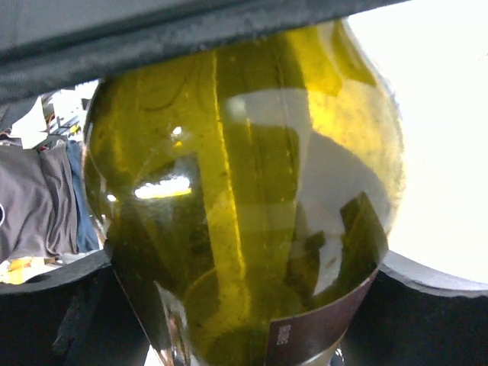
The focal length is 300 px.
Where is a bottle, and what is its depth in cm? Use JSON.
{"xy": [245, 168], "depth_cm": 6.0}
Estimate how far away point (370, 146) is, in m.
0.065
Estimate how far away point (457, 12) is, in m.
0.272
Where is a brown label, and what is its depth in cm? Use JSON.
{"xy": [297, 338], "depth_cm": 7.8}
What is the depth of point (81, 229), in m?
0.926
